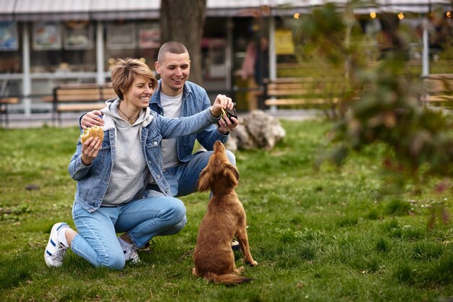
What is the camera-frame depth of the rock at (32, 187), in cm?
978.1
